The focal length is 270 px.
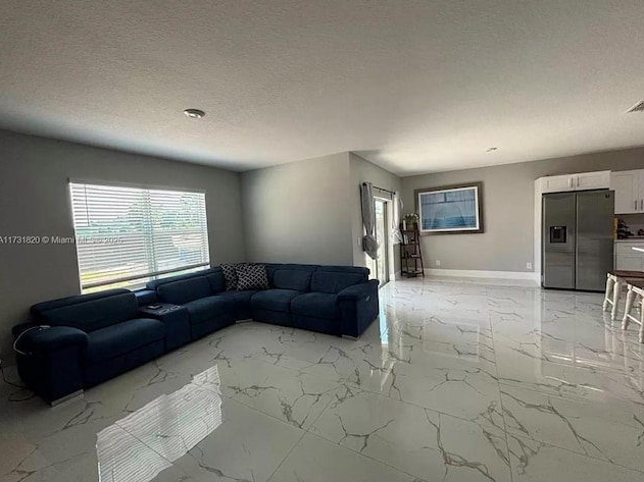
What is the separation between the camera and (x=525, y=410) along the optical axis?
199 cm

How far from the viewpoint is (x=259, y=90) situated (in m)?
2.24

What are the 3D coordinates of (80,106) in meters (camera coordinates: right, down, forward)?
(-2.07, -1.15, 2.36)

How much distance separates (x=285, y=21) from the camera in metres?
1.51

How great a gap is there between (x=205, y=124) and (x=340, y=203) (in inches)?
86.0

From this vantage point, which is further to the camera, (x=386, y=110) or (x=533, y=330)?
(x=533, y=330)

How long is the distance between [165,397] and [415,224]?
595 centimetres

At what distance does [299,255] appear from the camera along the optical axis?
4856 mm

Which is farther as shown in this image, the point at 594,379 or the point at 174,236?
the point at 174,236

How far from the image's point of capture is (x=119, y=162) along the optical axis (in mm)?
3669

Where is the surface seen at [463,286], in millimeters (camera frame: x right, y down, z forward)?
(2888, 935, 5588)

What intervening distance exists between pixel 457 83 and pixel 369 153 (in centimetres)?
220

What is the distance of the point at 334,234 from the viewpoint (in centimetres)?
446

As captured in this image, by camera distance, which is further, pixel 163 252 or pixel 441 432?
pixel 163 252

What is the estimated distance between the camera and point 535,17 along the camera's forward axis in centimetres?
156

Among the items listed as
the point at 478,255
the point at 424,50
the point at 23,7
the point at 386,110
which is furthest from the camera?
the point at 478,255

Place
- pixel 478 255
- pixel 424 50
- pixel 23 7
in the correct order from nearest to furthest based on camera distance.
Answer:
pixel 23 7 → pixel 424 50 → pixel 478 255

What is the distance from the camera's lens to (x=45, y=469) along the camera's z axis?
169cm

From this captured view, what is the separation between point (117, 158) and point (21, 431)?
3.02 metres

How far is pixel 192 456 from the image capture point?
1.75m

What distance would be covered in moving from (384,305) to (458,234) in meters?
3.10

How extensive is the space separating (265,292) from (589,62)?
416 cm

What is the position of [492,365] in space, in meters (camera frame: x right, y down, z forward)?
(1.62, 1.18, 2.61)
